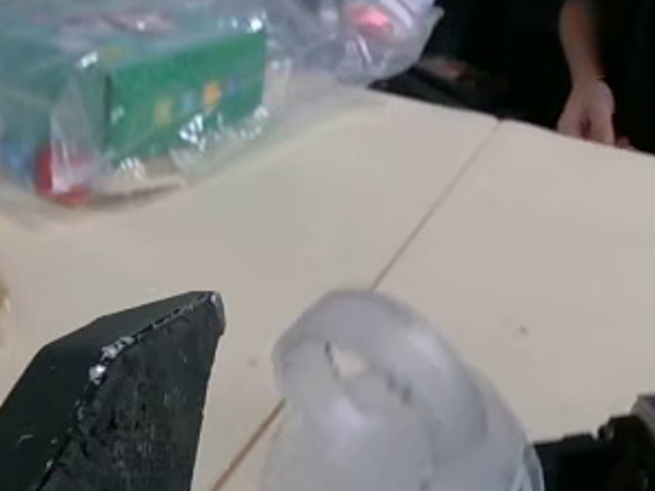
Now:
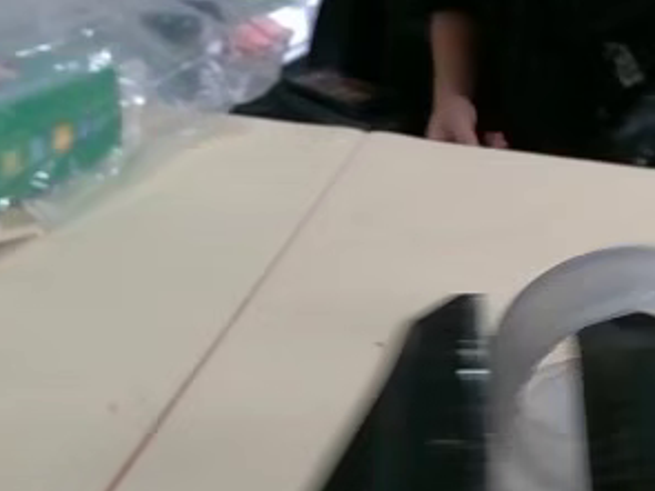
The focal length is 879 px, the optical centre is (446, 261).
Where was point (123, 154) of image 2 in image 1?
[267, 115]
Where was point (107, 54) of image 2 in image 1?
[264, 15]
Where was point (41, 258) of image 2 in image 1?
[183, 209]
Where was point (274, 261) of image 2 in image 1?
[409, 237]
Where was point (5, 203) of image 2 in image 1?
[154, 151]
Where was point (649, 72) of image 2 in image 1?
out of view
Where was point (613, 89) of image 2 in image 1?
out of view
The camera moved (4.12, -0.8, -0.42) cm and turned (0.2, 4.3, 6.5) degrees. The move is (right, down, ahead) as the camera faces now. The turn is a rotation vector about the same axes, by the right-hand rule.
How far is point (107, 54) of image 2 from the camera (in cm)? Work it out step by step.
Match in image 1: (264, 15)
Lens distortion: small
Corrected for the turn = (264, 15) rotated by (-0.2, -4.3, -6.5) degrees = (167, 40)
Disparity in x = 167 - 107 = 60 px
Pixels from centre = 167 - 446 = -279 px
Depth = (focal length * move right - pixels from centre * move ahead) / disparity = (879 * 4.12 - (-279) * (-0.42)) / 60 = (3621.48 - 117.18) / 60 = 3504.3 / 60 = 58.4 cm
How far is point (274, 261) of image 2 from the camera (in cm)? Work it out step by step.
Match in image 1: (409, 237)
Lens distortion: small
Corrected for the turn = (409, 237) rotated by (-0.2, -4.3, -6.5) degrees = (340, 248)
Disparity in x = 340 - 274 = 66 px
Pixels from centre = 340 - 446 = -106 px
Depth = (focal length * move right - pixels from centre * move ahead) / disparity = (879 * 4.12 - (-106) * (-0.42)) / 66 = (3621.48 - 44.52) / 66 = 3576.96 / 66 = 54.2 cm
